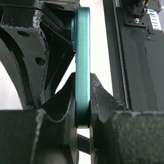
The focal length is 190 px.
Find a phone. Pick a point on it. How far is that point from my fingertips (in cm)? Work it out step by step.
Where the fingertips would meet: at (84, 77), depth ~ 14.9 cm
Phone: at (83, 48), depth ~ 10.5 cm
Ahead = object depth - fingertip depth = 10.5 - 14.9 = -4.4 cm
Right of the fingertips ~ 0.0 cm
Down from the fingertips ~ -2.1 cm
Distance = sqrt(ahead**2 + right**2 + down**2) = sqrt((-4.4)**2 + 0.0**2 + (-2.1)**2) = 4.9 cm
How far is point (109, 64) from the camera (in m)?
0.431
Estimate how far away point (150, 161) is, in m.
0.029
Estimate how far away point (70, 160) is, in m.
0.075
